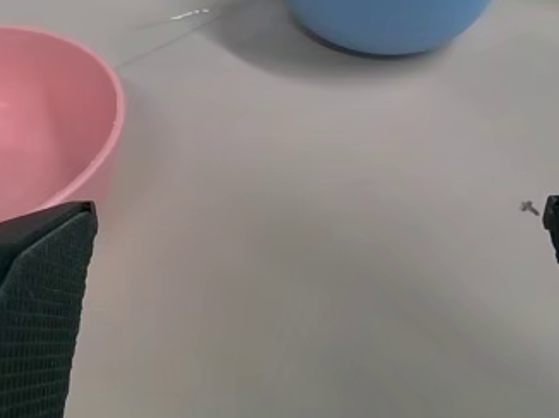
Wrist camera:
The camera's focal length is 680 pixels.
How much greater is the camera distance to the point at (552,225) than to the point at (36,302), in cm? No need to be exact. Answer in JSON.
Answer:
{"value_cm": 2}
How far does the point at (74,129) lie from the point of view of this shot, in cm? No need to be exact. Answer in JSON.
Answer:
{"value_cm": 29}
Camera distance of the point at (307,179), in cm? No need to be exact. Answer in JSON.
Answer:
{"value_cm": 31}
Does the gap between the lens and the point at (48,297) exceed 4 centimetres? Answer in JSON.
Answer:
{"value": true}
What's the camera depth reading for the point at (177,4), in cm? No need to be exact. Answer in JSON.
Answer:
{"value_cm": 43}
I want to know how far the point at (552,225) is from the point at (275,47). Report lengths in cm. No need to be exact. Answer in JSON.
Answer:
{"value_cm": 32}
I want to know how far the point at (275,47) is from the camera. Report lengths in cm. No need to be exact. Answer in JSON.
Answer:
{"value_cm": 40}
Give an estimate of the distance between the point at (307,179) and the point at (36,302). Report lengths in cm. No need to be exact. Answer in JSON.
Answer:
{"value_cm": 24}
